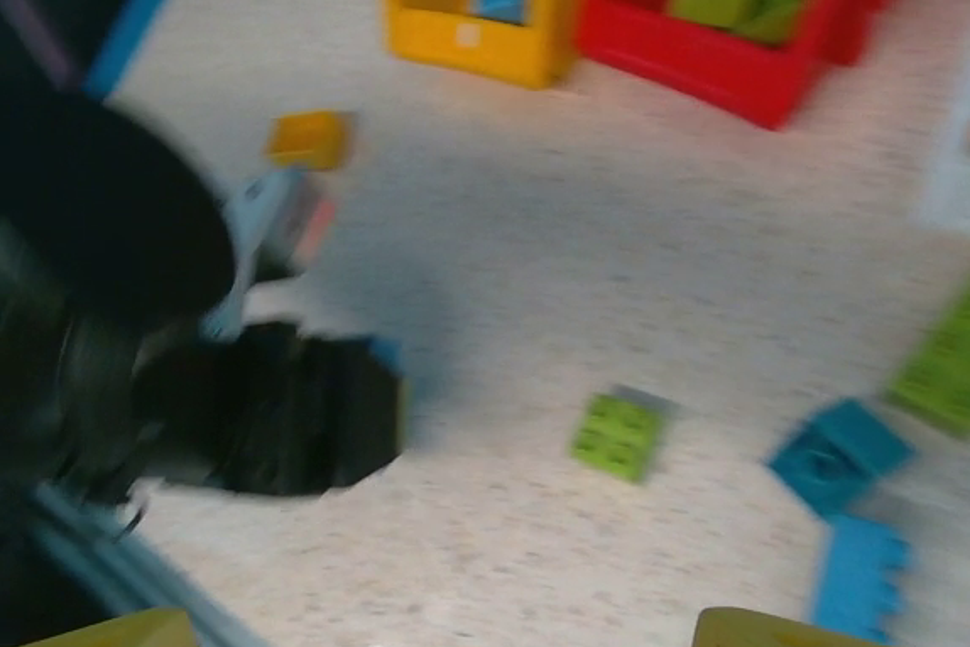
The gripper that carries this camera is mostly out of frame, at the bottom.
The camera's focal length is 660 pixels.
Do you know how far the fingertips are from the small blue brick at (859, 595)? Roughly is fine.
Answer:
about 20 cm
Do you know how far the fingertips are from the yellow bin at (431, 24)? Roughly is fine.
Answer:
about 37 cm
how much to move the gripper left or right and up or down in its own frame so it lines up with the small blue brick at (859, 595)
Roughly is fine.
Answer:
right 14 cm; down 9 cm
